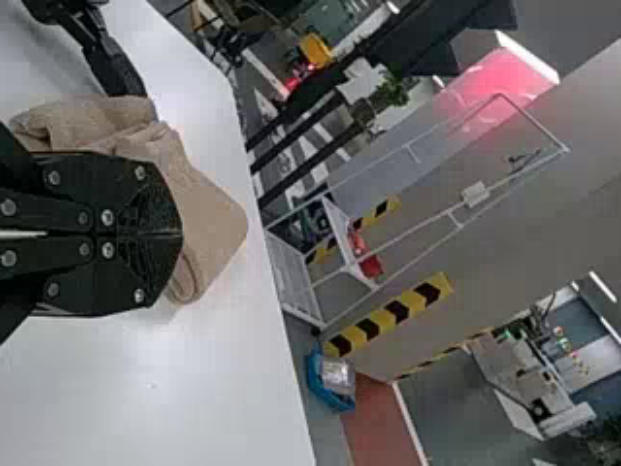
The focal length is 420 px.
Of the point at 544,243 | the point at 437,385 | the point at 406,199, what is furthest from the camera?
the point at 437,385

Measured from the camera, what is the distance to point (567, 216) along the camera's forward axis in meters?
1.949

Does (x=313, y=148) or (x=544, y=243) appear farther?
(x=313, y=148)

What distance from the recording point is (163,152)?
43.1 cm

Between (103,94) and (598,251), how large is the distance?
254.4cm

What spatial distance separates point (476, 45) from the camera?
645.0 cm

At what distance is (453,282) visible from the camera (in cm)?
211.9

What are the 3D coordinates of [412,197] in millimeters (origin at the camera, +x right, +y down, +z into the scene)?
(606, -213, 2484)

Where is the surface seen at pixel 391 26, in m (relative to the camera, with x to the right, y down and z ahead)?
(0.392, -1.004, 2.023)

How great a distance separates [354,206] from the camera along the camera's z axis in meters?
2.724

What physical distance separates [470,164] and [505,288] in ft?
2.349

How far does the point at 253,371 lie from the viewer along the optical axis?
1.409 feet

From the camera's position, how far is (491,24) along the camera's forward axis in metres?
2.068

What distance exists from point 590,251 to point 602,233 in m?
0.139

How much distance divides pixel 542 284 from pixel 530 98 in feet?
3.489

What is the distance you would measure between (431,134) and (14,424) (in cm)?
260.1

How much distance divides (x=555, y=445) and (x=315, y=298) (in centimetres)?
764.0

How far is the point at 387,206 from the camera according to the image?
257.3 cm

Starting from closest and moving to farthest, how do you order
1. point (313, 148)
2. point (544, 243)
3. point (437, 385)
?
point (544, 243) < point (437, 385) < point (313, 148)

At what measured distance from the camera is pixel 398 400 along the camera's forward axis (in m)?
2.928

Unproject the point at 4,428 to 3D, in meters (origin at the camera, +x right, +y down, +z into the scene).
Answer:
(-0.165, 0.105, 0.231)

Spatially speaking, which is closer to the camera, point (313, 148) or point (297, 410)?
point (297, 410)

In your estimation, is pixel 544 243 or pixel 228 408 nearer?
pixel 228 408
